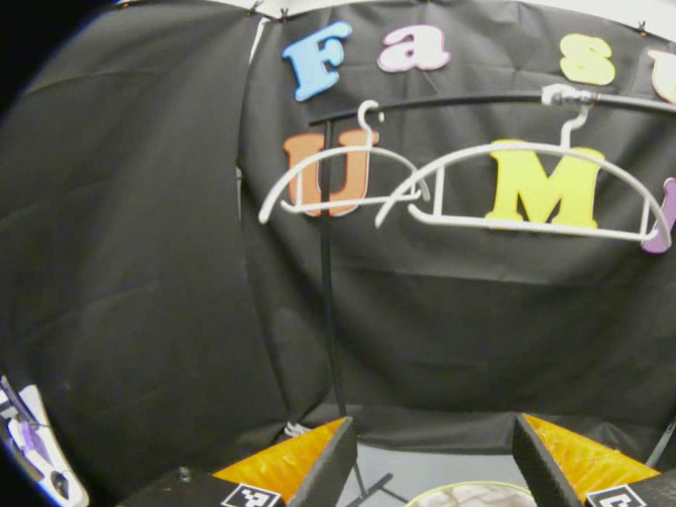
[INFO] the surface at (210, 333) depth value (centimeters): 96.7
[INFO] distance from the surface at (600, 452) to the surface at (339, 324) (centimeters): 99.6
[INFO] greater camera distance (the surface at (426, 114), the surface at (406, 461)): surface at (406, 461)
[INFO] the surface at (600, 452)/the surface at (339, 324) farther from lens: surface at (339, 324)
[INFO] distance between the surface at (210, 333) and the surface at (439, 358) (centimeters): 75.2
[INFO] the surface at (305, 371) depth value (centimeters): 116.0
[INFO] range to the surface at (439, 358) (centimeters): 93.3
